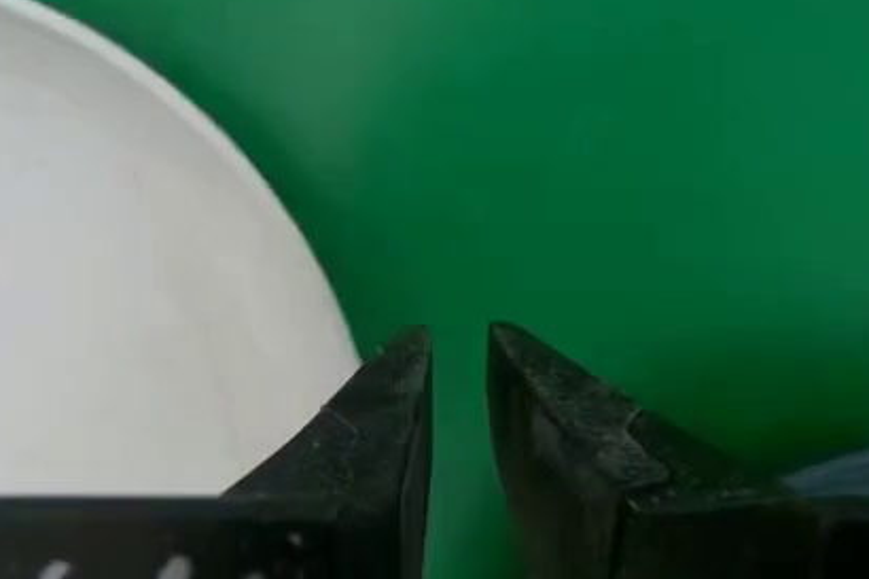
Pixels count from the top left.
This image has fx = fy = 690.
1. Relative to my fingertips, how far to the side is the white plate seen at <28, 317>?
left by 0.092 m
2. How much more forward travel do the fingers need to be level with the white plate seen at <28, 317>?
0.040 m
